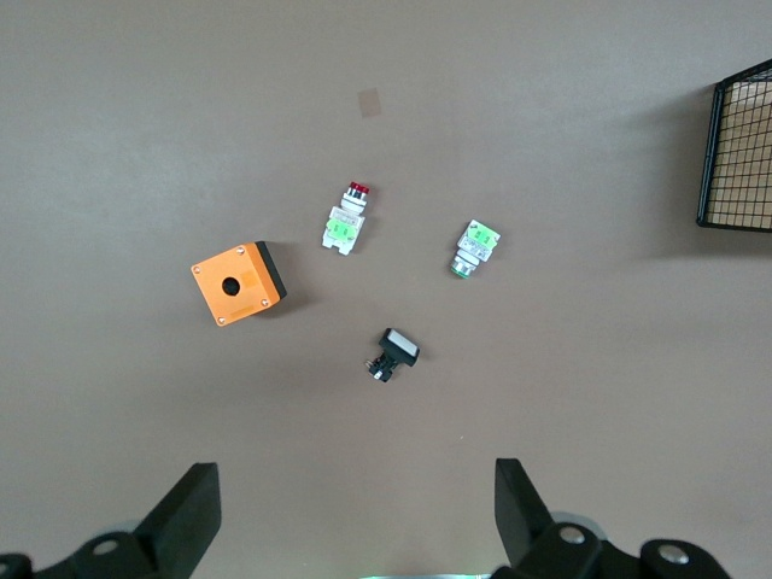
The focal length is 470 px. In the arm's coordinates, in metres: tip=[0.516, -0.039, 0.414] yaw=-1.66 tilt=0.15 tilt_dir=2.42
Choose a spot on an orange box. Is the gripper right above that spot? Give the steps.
Orange box: at (239, 282)
Spot straight below the gripper: (412, 273)
Gap right in the image ≈ -0.193 m
Gap up in the image ≈ 0.000 m
Image right, in the arm's axes = (cos(yaw), sin(yaw)) = (cos(-1.66), sin(-1.66)) = (-0.089, -0.996)
Image up, in the arm's axes = (-sin(yaw), cos(yaw)) = (0.996, -0.089)
Move = gap right * image right + gap up * image up = -0.193 * (-0.089, -0.996) + 0.000 * (0.996, -0.089) = (0.017, 0.192) m
Target = tip + move = (0.516, -0.039) + (0.017, 0.192) = (0.533, 0.153) m
Length of the move = sqrt(0.017^2 + 0.192^2) = 0.193 m
Lined up (within 0.02 m)? 0.193 >= 0.02, so no
